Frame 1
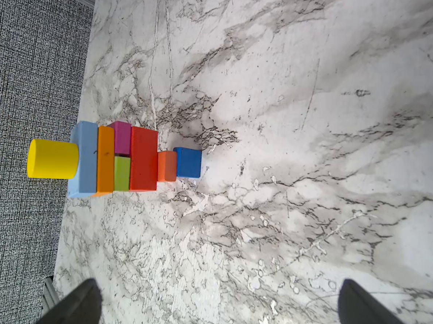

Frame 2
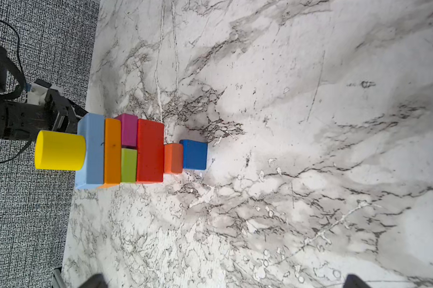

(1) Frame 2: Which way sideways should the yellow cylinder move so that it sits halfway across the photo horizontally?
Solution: right
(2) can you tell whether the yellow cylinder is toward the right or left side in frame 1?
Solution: left
